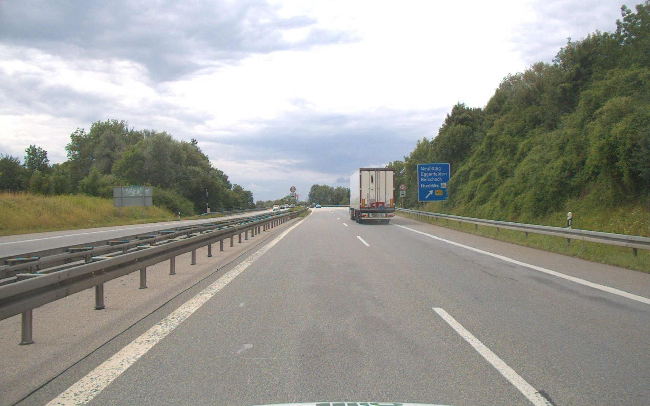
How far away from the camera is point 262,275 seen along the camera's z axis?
38.1 ft

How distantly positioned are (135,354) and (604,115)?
2534 centimetres

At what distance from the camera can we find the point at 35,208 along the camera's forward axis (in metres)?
42.0

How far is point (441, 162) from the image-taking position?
61.8m

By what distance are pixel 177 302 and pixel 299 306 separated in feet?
6.33

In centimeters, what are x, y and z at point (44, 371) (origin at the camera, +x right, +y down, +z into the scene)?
(-258, 148, 493)

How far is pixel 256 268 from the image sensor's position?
507 inches

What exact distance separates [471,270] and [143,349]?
888 cm

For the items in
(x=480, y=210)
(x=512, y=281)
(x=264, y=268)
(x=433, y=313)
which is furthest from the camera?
(x=480, y=210)

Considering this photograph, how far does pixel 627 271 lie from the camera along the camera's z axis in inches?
509

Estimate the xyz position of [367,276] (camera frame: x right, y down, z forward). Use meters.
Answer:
(0.80, 1.57, 11.66)

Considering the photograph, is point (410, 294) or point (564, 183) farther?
point (564, 183)

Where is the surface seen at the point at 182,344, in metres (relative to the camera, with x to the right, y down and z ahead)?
(-1.61, 1.51, 5.96)

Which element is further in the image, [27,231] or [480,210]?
[480,210]

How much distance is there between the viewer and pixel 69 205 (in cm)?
4909

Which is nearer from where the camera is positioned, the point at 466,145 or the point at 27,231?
the point at 27,231

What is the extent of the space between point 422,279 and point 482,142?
44.0 m

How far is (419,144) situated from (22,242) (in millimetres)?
61754

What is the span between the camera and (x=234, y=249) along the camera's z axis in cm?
1872

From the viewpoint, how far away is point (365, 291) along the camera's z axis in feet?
31.8

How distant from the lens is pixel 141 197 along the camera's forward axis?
58103mm

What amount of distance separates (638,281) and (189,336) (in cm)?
942

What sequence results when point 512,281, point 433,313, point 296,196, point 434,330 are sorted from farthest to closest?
point 296,196, point 512,281, point 433,313, point 434,330
